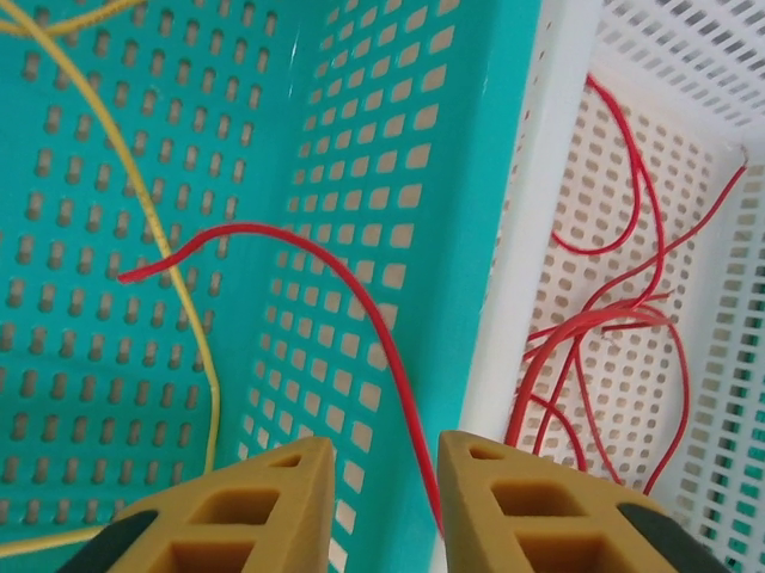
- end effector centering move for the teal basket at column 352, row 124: 1 centimeter left and 5 centimeters up
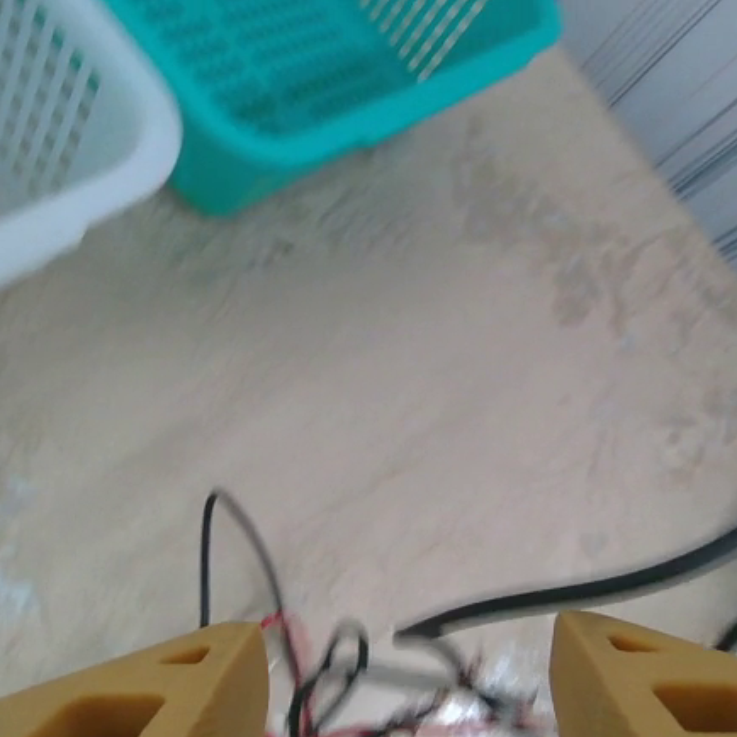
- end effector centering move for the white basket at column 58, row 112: 14 centimeters left and 6 centimeters up
